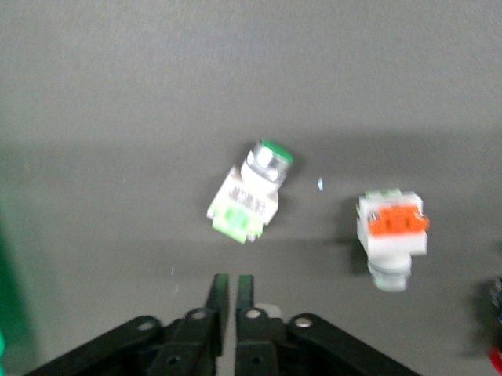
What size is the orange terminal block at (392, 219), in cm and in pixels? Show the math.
Real size ~ 3.5 cm
Endpoints: (368, 222), (426, 217)
Apparent size = sqrt((426 - 368)**2 + (222 - 217)**2) = 58 px
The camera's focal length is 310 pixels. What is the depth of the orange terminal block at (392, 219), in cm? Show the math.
Depth = focal length * real size / apparent size = 310 * 3.5 / 58 = 18.7 cm
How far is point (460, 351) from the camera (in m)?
0.253
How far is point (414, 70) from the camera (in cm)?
18.5
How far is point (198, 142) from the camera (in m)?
0.209
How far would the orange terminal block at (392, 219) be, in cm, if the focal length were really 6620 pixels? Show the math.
Depth = focal length * real size / apparent size = 6620 * 3.5 / 58 = 399.5 cm
